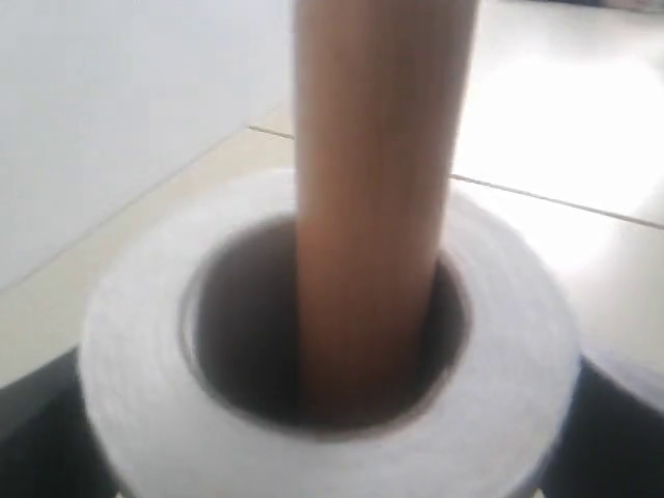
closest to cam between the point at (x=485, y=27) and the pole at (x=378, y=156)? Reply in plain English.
Of the two, the point at (x=485, y=27) and the pole at (x=378, y=156), the one nearest the camera is the pole at (x=378, y=156).

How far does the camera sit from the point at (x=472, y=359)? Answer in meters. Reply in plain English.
In this image, the depth of the point at (x=472, y=359) is roughly 0.072 meters.

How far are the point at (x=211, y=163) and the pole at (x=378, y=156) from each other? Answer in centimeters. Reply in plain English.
The distance of the point at (x=211, y=163) from the pole at (x=378, y=156) is about 63.2 centimeters.

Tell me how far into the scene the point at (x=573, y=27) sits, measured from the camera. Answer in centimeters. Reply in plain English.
The range from the camera to the point at (x=573, y=27) is 120.7 centimeters.

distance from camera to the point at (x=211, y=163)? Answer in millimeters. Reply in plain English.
From the viewpoint of this photo, the point at (x=211, y=163) is 672 millimeters away.

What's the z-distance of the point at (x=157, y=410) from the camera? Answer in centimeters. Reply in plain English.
From the lens, the point at (x=157, y=410) is about 6.6 centimeters away.

